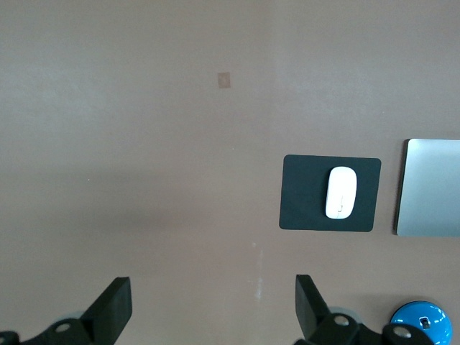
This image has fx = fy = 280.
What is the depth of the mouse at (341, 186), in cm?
59.3
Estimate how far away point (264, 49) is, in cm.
54.0
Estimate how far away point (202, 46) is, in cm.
53.7
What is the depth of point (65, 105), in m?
0.552
